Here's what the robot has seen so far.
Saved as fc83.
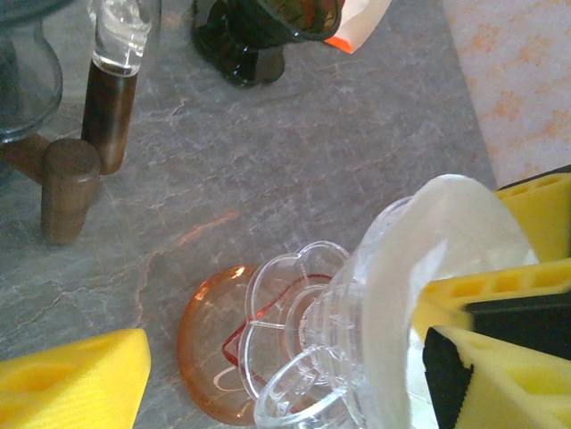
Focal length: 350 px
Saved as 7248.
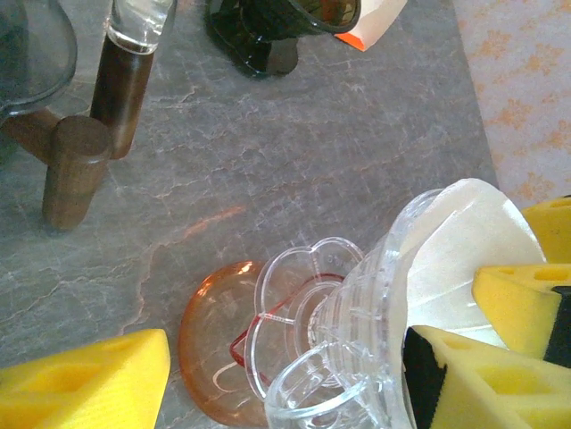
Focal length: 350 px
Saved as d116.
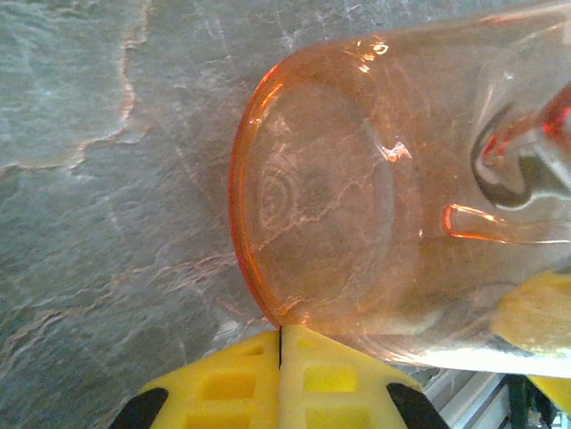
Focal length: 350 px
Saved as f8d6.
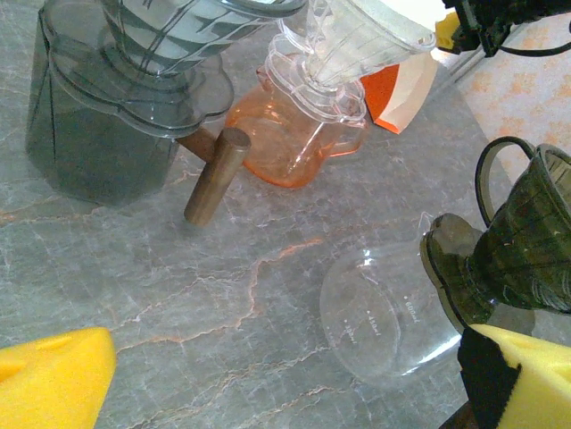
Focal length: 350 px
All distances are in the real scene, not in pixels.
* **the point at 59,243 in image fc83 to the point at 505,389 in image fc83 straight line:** 220 mm
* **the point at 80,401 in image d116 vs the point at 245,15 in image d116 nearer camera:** the point at 80,401 in image d116
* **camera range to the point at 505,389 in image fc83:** 61 mm
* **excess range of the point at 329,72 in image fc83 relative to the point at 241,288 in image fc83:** 132 mm
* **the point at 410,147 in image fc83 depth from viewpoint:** 463 mm
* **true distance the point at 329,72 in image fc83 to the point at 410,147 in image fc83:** 152 mm
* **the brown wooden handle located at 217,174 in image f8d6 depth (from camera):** 213 mm
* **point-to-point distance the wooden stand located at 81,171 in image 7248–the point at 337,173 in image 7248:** 256 mm
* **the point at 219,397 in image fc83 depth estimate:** 233 mm
